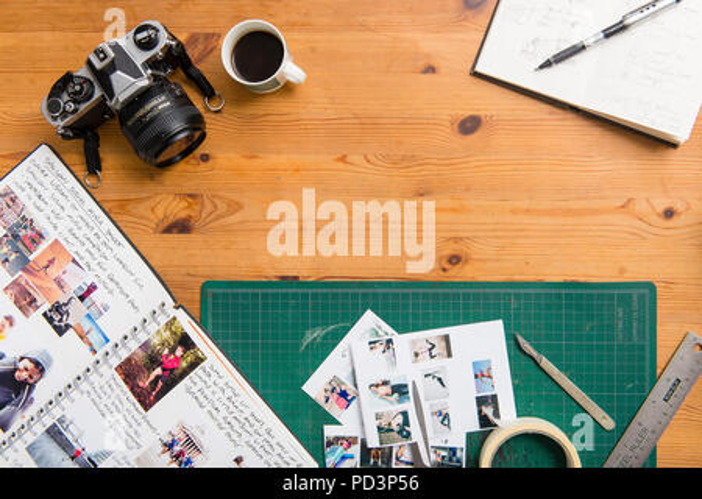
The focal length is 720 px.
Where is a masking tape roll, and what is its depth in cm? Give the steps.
Position in the image: (528, 429)
Endpoints: (485, 438), (574, 446)
Apparent size = sqrt((574 - 485)**2 + (446 - 438)**2) = 89 px
Real size ~ 8.4 cm
Distance = focal length * real size / apparent size = 720 * 8.4 / 89 = 68.0 cm
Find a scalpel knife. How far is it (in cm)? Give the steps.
Position in the image: (567, 385)
Endpoints: (515, 336), (613, 428)
Apparent size = sqrt((613 - 515)**2 + (428 - 336)**2) = 134 px
Real size ~ 13.4 cm
Distance = focal length * real size / apparent size = 720 * 13.4 / 134 = 72.0 cm
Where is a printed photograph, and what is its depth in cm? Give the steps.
Position in the image: (159, 364)
Endpoints: (131, 393), (187, 336)
Apparent size = sqrt((187 - 131)**2 + (393 - 336)**2) = 80 px
Real size ~ 8.1 cm
Distance = focal length * real size / apparent size = 720 * 8.1 / 80 = 72.9 cm
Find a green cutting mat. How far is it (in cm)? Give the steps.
Position in the image: (526, 309)
Endpoints: (202, 322), (654, 362)
Apparent size = sqrt((654 - 202)**2 + (362 - 322)**2) = 454 px
Real size ~ 45.5 cm
Distance = focal length * real size / apparent size = 720 * 45.5 / 454 = 72.2 cm
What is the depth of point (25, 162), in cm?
73.6
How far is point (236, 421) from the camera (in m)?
0.72
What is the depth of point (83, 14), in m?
0.73
